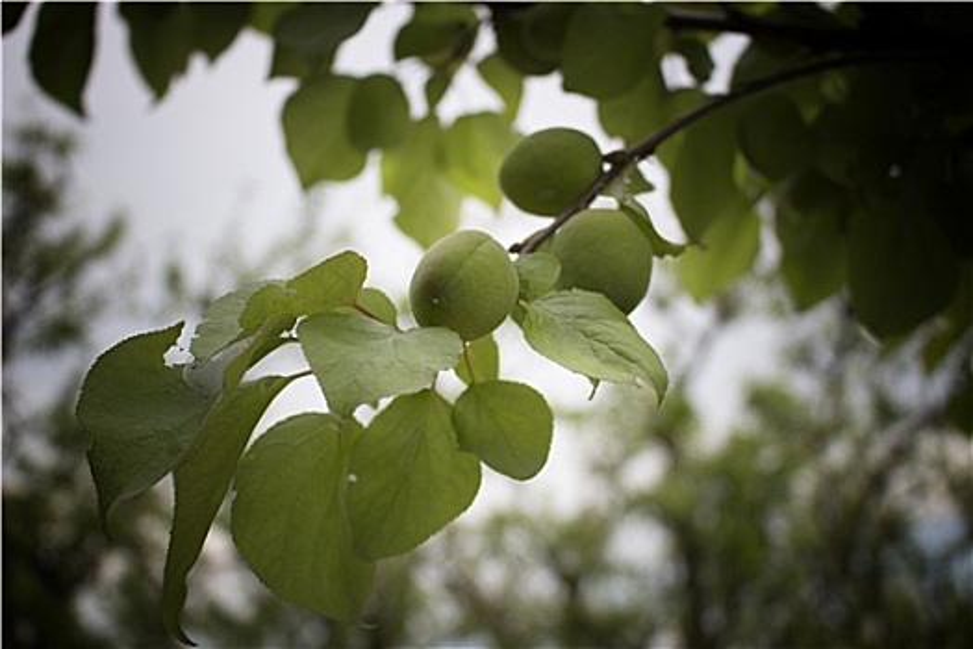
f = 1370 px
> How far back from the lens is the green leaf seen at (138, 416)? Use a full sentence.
Judging by eye, the green leaf seen at (138, 416) is 43.6 cm from the camera.
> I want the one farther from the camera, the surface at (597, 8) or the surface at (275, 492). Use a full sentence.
For the surface at (597, 8) versus the surface at (275, 492), the deeper object is the surface at (597, 8).
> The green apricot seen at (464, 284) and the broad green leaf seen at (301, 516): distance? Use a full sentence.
Taking depth into account, the green apricot seen at (464, 284) and the broad green leaf seen at (301, 516) are 10.4 cm apart.
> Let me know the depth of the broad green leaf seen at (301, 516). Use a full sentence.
Relative to the camera, the broad green leaf seen at (301, 516) sits at a depth of 48.3 cm.
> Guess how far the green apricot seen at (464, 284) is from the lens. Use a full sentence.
The camera sees the green apricot seen at (464, 284) at a depth of 45.3 cm.
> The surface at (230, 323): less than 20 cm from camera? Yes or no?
No
